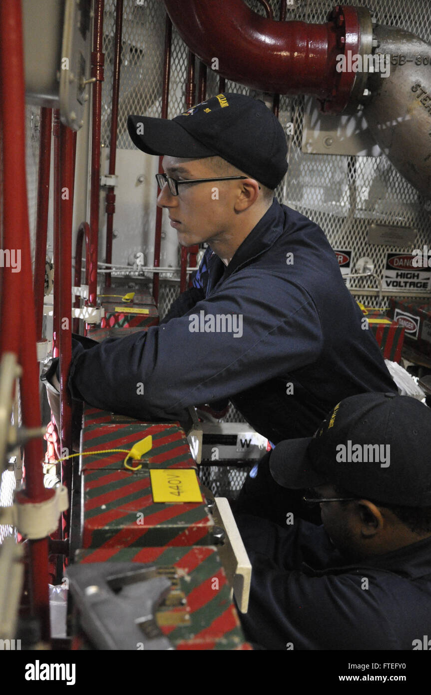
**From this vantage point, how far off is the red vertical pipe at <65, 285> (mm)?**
1397 millimetres

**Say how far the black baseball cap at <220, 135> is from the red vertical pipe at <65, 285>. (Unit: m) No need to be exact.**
0.44 metres

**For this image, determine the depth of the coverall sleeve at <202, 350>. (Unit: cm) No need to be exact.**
144 centimetres

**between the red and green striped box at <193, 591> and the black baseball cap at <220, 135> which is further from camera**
The black baseball cap

